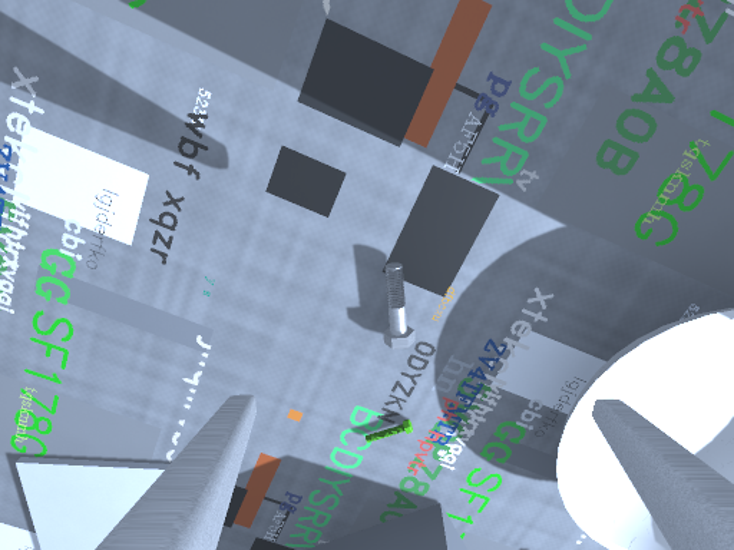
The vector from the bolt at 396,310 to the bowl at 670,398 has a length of 11 cm.
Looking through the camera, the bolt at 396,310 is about 16 cm away.
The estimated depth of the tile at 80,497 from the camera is 20 cm.
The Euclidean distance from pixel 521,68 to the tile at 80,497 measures 23 cm.
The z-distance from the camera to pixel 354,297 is 16 cm.
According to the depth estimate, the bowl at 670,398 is 17 cm from the camera.
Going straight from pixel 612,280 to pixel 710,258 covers 3 cm.
